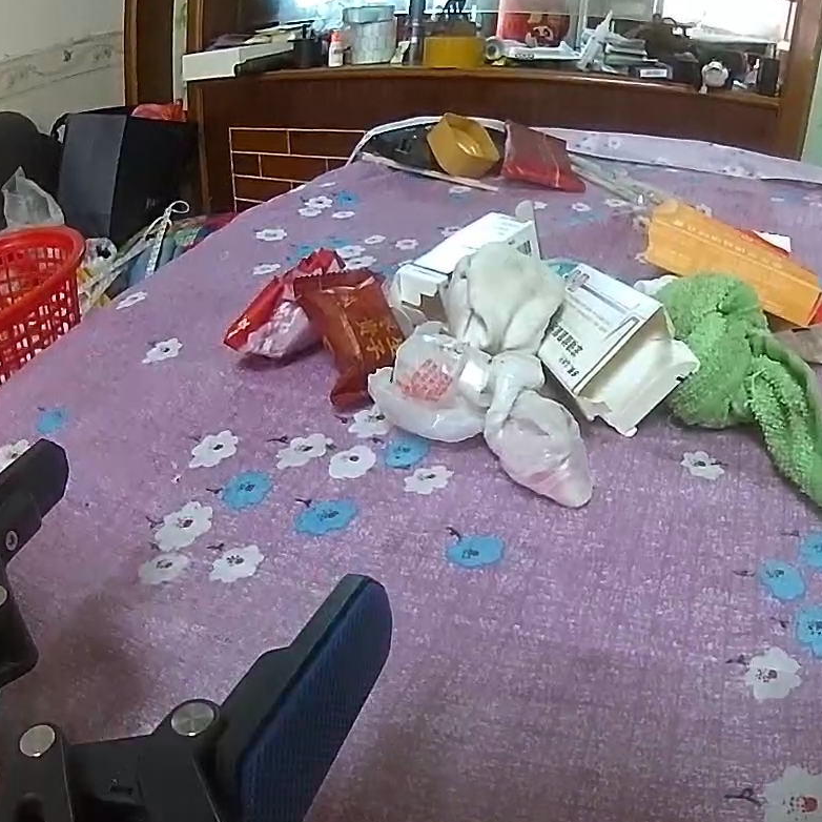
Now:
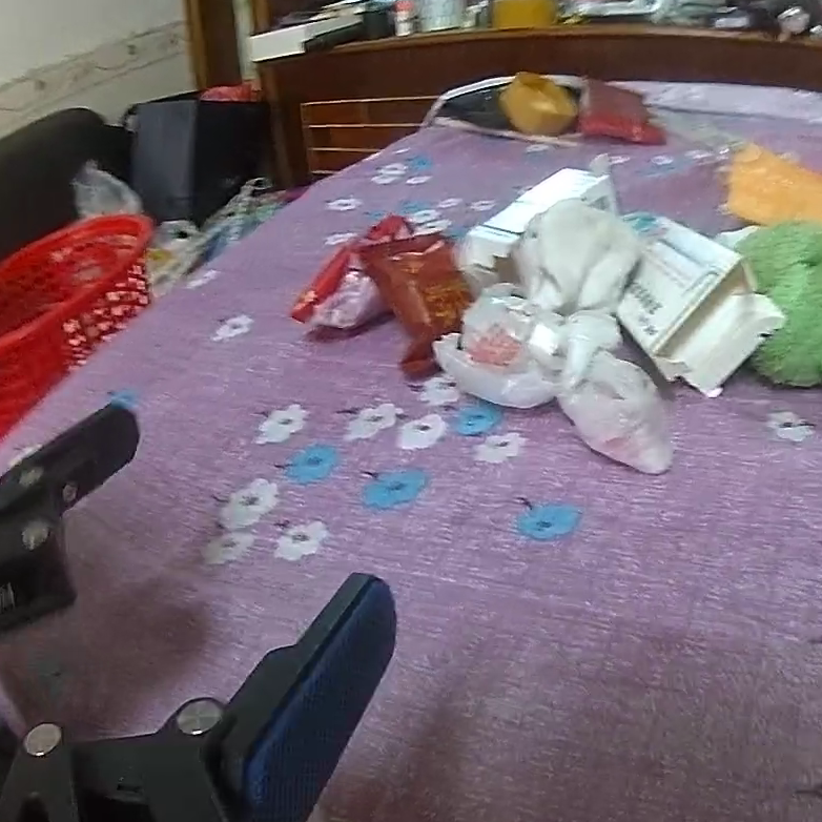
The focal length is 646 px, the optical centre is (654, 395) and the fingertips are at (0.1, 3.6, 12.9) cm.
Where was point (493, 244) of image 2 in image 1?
[422, 283]
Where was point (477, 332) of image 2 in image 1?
[410, 367]
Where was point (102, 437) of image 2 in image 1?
[37, 479]
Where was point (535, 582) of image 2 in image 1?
[465, 607]
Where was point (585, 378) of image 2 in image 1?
[510, 415]
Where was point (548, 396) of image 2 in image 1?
[474, 432]
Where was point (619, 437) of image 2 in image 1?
[544, 472]
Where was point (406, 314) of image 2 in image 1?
[337, 347]
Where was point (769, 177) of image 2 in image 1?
[686, 229]
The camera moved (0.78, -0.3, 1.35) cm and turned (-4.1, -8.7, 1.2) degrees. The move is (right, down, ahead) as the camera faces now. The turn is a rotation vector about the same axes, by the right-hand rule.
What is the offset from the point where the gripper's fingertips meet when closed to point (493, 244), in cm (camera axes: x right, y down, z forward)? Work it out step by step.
Same point in image 1: (422, 283)
Lens distortion: too large to triangulate
Estimated depth ≈ 30.4 cm
Right of the camera ≈ -7.9 cm
Down from the camera ≈ -7.4 cm
From the fingertips = (right, down, depth) - fingertips = (-7.9, -7.4, 30.4) - (0.1, 3.6, 12.9) = (-8.0, -11.0, 17.5) cm
Between the fingers? no
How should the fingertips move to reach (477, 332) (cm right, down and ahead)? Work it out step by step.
Same point in image 1: (410, 367)
Lens distortion: too large to triangulate
Estimated depth ≈ 22.9 cm
Right of the camera ≈ -6.5 cm
Down from the camera ≈ -2.3 cm
From the fingertips = (right, down, depth) - fingertips = (-6.5, -2.3, 22.9) - (0.1, 3.6, 12.9) = (-6.6, -5.9, 10.0) cm
Between the fingers? no
